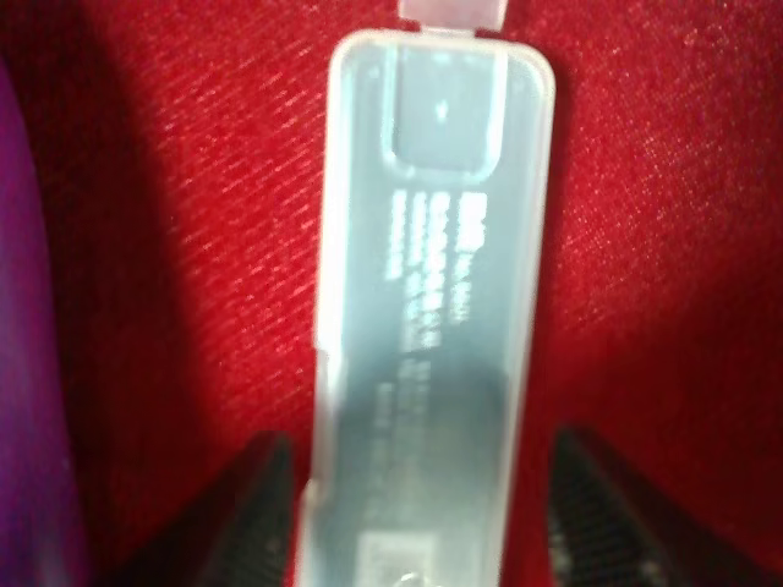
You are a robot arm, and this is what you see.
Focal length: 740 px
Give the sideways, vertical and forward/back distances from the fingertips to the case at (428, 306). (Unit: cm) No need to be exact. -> 0 centimeters right, 3 centimeters up and 1 centimeter forward in the hand's frame.
